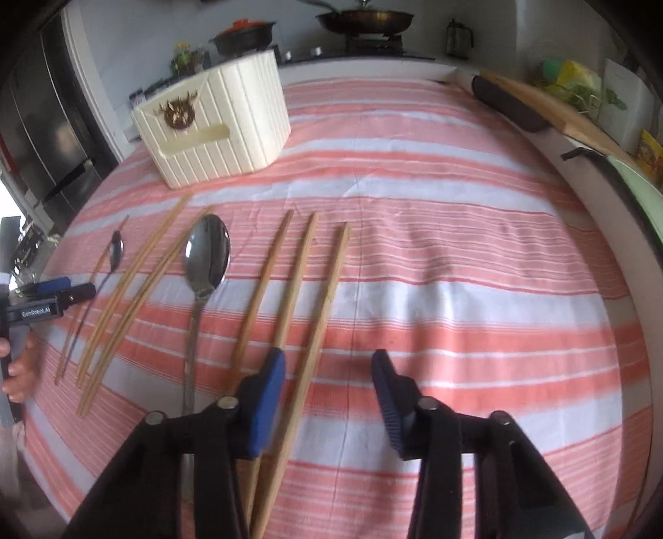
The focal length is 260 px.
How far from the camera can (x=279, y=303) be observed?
156mm

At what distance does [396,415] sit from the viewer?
7.3 centimetres

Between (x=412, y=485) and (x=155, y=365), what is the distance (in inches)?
6.79

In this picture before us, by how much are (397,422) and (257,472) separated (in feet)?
0.28

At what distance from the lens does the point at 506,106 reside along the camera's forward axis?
0.828 feet

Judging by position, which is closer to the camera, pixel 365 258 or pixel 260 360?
pixel 260 360

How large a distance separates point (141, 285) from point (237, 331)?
117 millimetres

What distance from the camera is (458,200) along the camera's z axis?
184mm

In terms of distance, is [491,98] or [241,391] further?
[491,98]

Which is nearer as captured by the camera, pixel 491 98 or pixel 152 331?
pixel 152 331

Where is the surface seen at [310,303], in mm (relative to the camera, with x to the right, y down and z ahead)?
(-10, 10, 153)

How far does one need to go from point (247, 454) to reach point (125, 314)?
18.1 centimetres

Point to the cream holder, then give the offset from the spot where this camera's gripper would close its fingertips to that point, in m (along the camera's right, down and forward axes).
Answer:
[216,125], offset (-0.109, -0.194, 0.065)

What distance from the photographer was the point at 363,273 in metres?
0.16

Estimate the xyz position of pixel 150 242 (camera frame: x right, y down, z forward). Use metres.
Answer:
(-0.179, -0.045, 0.211)

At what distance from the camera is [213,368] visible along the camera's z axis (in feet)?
0.45

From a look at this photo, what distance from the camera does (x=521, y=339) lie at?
0.386ft

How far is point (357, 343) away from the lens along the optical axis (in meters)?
0.14
